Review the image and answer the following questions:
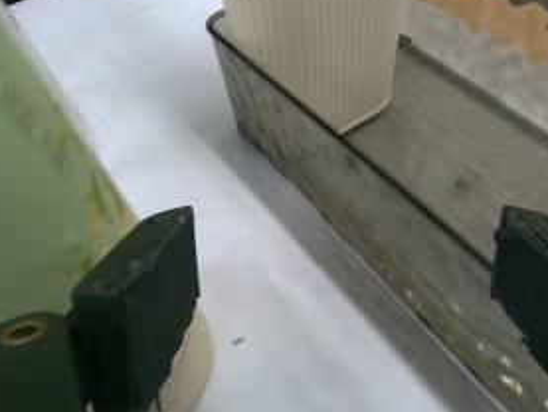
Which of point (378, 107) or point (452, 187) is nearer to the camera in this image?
point (452, 187)

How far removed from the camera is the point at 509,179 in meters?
0.239

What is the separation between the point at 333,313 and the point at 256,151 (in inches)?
4.56

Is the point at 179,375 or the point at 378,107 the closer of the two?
the point at 179,375

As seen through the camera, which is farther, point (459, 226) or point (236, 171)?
point (236, 171)

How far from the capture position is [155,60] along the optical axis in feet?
1.107

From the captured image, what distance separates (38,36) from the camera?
1.220 feet

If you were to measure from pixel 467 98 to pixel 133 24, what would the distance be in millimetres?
273

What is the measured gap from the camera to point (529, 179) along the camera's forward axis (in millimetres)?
237

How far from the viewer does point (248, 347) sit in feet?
0.672

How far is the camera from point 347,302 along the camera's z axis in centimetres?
21.1

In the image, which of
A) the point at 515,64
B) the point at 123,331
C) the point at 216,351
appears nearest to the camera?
the point at 123,331

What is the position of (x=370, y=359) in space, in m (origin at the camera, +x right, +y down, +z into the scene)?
(0.045, 0.071, 0.194)

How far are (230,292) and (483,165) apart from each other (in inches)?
6.42

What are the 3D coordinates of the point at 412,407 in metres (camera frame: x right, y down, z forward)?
(0.060, 0.087, 0.181)

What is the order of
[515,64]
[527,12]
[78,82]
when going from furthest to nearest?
[78,82], [515,64], [527,12]

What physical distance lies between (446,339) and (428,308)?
0.058 feet

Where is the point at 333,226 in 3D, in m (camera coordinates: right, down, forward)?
(0.032, 0.011, 0.229)

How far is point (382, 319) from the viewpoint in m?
0.204

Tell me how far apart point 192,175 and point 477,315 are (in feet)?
0.595

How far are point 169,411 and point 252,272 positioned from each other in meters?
0.077

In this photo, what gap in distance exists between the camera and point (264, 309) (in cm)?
21.4

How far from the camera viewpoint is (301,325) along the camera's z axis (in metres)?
0.207
